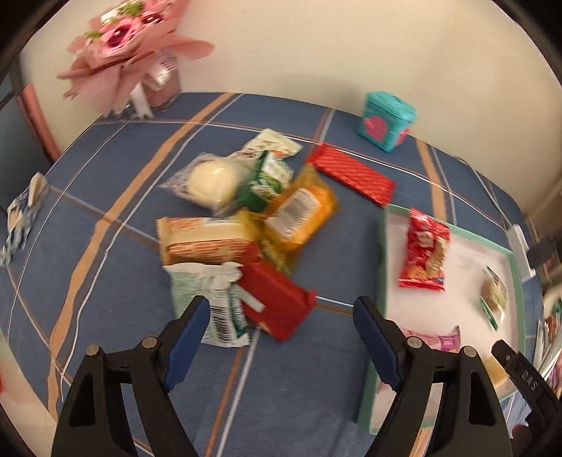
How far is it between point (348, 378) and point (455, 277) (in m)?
0.188

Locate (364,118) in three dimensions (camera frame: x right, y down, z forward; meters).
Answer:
(0.143, -0.210, 0.304)

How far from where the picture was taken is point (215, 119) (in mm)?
333

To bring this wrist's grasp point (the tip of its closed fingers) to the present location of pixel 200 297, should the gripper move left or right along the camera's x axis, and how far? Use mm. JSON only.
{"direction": "left", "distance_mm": 39}

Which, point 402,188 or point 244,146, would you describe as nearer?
point 402,188

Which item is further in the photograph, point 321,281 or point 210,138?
point 210,138

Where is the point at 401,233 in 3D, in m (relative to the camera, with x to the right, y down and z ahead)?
(0.145, -0.010, 0.230)

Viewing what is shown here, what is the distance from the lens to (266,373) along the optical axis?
15.9 cm

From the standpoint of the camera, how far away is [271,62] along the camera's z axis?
0.324 m

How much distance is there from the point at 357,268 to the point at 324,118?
294 millimetres

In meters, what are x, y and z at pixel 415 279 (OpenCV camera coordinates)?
(0.136, 0.038, 0.185)

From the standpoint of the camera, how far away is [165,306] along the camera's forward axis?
18.0cm

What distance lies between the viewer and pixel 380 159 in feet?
0.982

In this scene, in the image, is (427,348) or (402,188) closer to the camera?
(427,348)

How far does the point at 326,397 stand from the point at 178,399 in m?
0.130

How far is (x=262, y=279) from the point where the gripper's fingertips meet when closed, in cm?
3.3

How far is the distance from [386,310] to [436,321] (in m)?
0.089

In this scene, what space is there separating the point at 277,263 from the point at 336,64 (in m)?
0.388

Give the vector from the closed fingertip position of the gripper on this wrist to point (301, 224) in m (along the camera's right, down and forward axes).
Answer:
(0.018, -0.050, 0.049)

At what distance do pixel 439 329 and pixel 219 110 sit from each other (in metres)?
0.492

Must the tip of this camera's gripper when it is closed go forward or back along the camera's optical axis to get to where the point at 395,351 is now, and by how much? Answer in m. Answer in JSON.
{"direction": "back", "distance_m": 0.066}

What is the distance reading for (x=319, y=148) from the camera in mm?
274

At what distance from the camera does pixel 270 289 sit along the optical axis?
0.523 ft

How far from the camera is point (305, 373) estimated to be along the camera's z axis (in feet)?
0.525

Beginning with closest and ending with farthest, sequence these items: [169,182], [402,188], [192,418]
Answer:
[192,418] → [169,182] → [402,188]

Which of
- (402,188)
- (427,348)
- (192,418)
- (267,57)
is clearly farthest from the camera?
(267,57)

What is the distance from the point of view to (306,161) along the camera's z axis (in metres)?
0.266
